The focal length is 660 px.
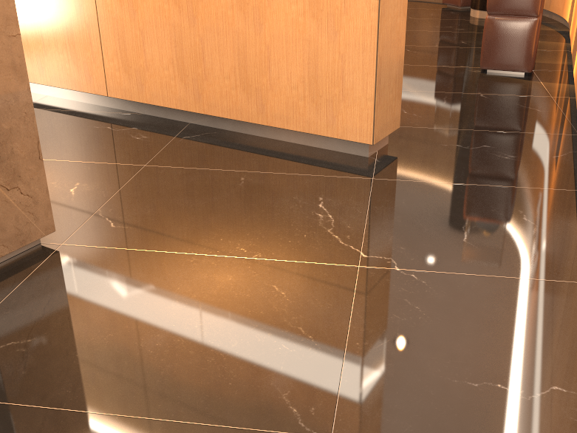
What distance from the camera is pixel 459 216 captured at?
10.5 feet

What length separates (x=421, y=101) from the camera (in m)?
5.10

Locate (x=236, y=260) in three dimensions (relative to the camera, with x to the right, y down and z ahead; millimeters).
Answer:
(-221, 189, 2831)

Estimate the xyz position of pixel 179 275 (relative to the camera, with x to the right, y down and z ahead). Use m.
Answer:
(-0.45, 0.24, 2.72)

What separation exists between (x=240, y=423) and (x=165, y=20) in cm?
312

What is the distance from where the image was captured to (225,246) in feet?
9.67

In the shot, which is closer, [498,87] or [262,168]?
[262,168]

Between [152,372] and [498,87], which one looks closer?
[152,372]

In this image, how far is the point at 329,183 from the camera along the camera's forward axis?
360 centimetres

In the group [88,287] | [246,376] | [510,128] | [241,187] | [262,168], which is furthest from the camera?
[510,128]

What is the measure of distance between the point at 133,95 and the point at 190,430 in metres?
3.29

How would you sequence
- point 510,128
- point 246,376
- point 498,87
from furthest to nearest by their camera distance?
point 498,87 → point 510,128 → point 246,376

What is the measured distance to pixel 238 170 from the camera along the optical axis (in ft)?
12.4

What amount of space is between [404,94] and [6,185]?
343 cm

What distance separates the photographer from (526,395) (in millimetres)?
2023

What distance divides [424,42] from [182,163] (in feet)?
14.4

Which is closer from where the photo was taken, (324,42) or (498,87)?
(324,42)

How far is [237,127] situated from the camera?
442cm

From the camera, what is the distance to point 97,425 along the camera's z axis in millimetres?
1947

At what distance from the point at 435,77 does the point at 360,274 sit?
3.62 meters

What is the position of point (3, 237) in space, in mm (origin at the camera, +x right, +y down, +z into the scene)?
(-1176, 86, 2763)

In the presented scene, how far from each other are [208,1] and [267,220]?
168cm

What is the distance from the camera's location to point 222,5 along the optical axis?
4.05 metres
